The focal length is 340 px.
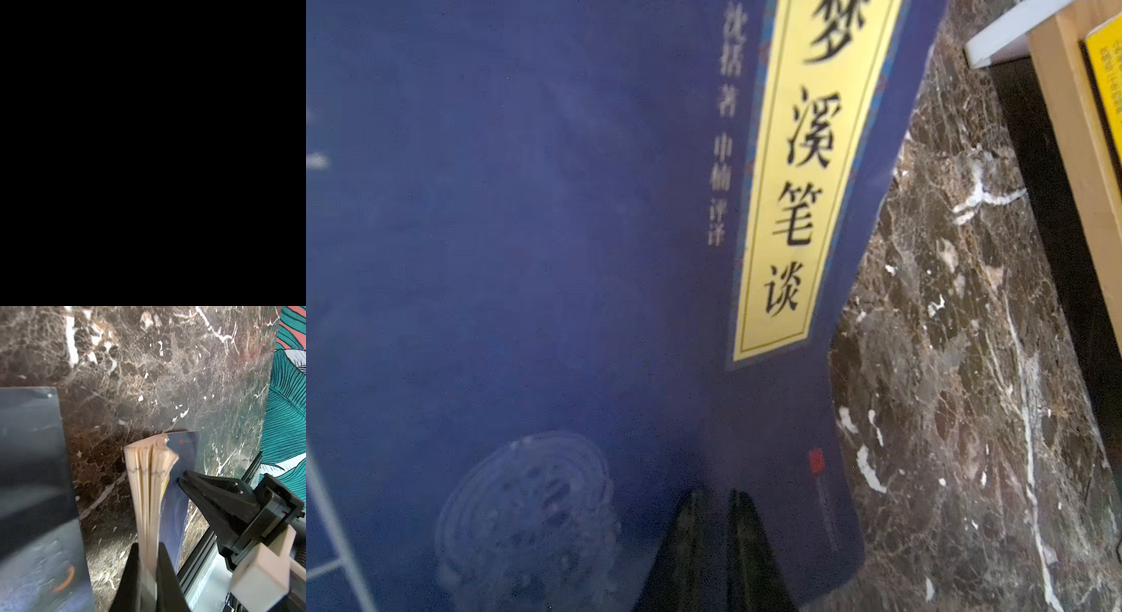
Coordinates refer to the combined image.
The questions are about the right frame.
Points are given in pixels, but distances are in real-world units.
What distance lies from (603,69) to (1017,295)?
0.737 feet

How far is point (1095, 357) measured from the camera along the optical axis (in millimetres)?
210

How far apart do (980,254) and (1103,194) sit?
0.050 m

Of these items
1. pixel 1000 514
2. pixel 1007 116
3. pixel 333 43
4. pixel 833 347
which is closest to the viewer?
pixel 333 43

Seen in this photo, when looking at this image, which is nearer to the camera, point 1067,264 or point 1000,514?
point 1000,514

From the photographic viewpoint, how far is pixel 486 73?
0.048m

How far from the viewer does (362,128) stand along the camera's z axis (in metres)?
0.047

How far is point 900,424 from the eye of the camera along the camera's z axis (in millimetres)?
144

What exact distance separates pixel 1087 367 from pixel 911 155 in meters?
0.170

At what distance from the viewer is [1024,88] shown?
0.204m

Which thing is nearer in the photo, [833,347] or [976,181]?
[833,347]

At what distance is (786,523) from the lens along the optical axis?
110 millimetres

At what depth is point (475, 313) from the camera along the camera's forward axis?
0.060m

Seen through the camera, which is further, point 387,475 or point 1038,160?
point 1038,160

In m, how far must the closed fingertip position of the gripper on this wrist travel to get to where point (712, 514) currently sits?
0.005

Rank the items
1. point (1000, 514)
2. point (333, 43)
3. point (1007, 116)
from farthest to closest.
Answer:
point (1007, 116)
point (1000, 514)
point (333, 43)

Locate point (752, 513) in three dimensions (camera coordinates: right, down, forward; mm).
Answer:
(9, 45, 78)

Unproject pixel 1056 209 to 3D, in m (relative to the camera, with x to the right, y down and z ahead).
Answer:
(0.202, -0.053, 0.206)

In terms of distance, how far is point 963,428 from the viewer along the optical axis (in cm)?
16.0

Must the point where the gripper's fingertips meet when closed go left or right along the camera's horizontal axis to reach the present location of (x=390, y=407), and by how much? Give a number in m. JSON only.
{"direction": "left", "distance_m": 0.053}

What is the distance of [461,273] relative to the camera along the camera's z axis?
5.7 cm

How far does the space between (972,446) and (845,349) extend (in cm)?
8.6

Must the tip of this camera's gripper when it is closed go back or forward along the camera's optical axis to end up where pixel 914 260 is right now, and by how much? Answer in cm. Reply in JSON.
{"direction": "forward", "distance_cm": 6.5}

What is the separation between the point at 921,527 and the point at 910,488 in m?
0.017

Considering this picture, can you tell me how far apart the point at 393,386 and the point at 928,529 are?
7.37 inches

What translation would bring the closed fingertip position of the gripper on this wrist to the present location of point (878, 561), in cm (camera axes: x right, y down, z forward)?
(6.7, 4.1, 4.1)

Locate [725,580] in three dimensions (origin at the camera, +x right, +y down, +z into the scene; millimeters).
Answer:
(3, 74, 96)
